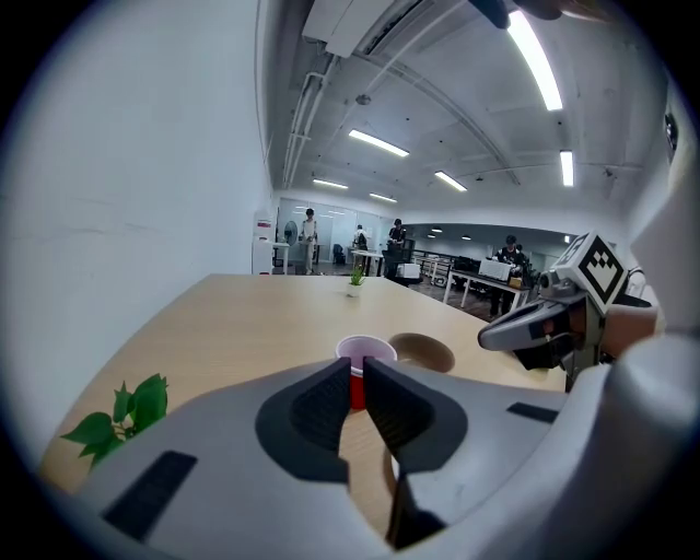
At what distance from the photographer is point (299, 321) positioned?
0.397 m

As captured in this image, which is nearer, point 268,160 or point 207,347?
point 207,347

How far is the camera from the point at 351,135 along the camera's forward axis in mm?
2330

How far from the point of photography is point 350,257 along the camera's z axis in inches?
222.04

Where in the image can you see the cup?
(366,353)

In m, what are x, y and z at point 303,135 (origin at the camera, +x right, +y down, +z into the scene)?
(-0.889, -2.496, 2.296)

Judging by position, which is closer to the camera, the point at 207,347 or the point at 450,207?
the point at 207,347

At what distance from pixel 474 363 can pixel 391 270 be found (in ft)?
9.222

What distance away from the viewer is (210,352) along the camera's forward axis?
0.736ft

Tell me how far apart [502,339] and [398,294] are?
2.000 ft

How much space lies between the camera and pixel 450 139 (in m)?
2.684

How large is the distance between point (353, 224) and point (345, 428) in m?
5.869

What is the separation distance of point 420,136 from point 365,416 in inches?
179.20

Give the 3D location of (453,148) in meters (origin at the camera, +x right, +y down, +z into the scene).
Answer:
(2.324, -3.042, 2.945)

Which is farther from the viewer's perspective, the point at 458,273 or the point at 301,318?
the point at 458,273

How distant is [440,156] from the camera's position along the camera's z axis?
3.462 m

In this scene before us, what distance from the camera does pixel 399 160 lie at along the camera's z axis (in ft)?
13.488

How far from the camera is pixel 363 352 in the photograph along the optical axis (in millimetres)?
220
